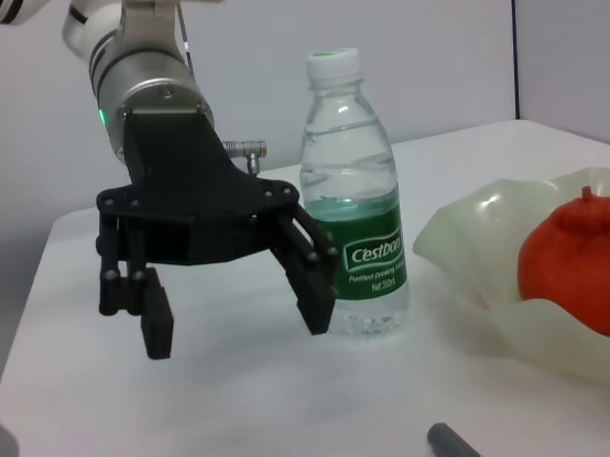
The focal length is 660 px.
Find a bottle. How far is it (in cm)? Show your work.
Pixel: (349, 171)
Endpoints: (333, 51), (368, 335)
Apparent size = √((368 − 333)² + (335 − 51)²) = 286 px
Actual size ≈ 17.6 cm
Depth = focal length × actual size ÷ apparent size = 660 × 17.6 ÷ 286 = 40.6 cm
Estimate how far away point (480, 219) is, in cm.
46.7
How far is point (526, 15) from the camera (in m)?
0.805
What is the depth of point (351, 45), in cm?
81.2
